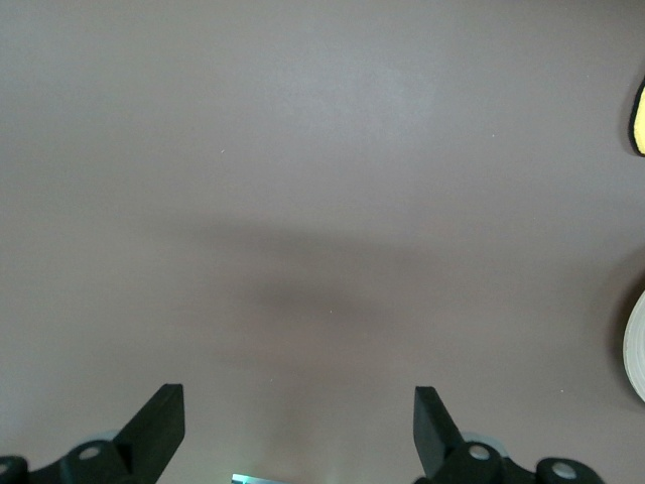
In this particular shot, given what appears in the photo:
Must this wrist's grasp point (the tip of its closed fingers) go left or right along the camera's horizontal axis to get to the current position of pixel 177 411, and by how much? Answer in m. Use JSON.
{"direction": "left", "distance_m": 0.045}

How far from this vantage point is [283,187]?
0.55 m

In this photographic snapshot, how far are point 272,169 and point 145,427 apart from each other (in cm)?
46.0

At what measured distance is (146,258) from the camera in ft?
1.92

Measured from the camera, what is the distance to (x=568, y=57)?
501 millimetres

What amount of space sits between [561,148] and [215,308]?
1.792 ft

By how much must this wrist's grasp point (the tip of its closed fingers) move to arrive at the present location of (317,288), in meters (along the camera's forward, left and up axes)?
(0.421, 0.001, -0.001)

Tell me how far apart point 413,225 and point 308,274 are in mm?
168

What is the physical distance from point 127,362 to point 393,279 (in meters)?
0.45

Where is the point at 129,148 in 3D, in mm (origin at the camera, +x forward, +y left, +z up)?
(550, 278, 138)

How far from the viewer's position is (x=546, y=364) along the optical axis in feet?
1.98

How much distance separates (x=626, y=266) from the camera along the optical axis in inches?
22.13

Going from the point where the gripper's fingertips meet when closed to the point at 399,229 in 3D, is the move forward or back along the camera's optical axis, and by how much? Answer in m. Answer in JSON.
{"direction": "forward", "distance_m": 0.396}

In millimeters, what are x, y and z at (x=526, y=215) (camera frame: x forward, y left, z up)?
(550, -285, 44)

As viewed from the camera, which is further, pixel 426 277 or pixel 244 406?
pixel 244 406

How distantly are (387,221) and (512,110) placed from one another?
0.727 feet

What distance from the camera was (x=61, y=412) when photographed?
655 millimetres

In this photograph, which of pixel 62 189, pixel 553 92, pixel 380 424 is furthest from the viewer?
pixel 380 424

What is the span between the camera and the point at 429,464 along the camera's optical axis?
0.13m

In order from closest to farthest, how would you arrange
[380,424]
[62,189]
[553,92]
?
[553,92], [62,189], [380,424]

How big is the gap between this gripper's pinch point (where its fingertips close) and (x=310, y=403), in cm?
50.6

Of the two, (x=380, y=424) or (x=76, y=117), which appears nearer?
(x=76, y=117)

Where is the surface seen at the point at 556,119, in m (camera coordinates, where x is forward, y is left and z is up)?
(0.519, -0.310, 0.170)

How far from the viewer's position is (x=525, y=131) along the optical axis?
525 millimetres

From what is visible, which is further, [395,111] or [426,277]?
[426,277]

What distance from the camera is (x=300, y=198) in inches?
21.85

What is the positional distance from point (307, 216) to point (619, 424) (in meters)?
0.60
